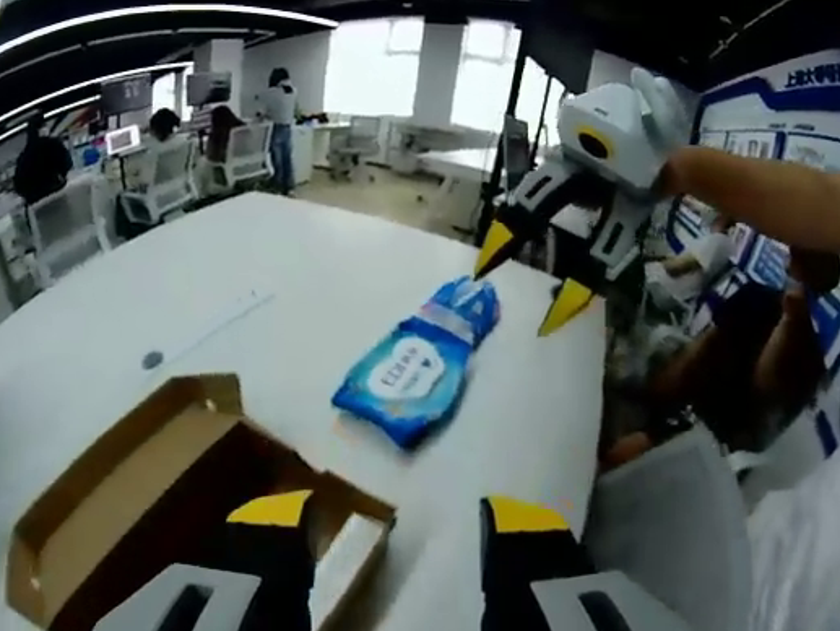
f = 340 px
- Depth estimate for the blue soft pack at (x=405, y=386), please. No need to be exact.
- Around 40cm.
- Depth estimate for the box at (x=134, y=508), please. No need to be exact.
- Around 19cm.
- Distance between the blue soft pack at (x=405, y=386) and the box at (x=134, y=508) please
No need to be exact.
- My estimate is 31cm.
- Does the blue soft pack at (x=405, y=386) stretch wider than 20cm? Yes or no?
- no
